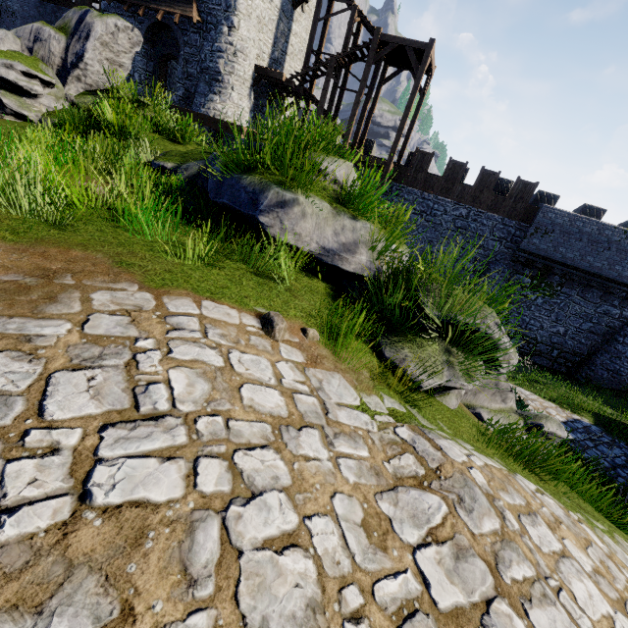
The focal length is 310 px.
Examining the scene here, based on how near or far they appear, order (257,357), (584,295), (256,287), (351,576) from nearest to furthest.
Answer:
1. (351,576)
2. (257,357)
3. (256,287)
4. (584,295)

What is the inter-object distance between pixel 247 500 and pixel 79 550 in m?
0.60

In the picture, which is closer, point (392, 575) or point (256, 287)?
point (392, 575)

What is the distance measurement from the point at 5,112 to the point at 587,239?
81.9 ft

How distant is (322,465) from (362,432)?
0.62 meters

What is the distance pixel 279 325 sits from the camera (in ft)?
9.25

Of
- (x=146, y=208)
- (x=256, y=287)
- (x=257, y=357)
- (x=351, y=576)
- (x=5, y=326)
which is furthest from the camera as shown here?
(x=146, y=208)

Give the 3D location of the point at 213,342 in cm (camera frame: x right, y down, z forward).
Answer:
(-74, 21, 230)

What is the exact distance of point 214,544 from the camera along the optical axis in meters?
1.19

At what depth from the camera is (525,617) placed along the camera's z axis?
5.16 ft

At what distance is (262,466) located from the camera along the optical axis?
1.60 m

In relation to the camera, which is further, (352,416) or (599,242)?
(599,242)

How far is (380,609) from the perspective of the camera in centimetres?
132

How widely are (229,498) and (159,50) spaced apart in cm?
2704

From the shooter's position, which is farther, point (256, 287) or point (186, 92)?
point (186, 92)

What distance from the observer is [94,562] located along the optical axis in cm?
103

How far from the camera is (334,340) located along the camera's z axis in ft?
11.4

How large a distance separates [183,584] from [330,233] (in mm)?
3959

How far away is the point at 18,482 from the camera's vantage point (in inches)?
45.3

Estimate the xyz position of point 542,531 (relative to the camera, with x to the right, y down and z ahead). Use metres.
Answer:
(1.65, 1.57, 2.27)

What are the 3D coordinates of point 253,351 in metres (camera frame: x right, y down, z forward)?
(-0.48, 0.30, 2.50)

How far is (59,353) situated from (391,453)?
7.35 ft

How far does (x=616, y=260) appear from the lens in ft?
56.6
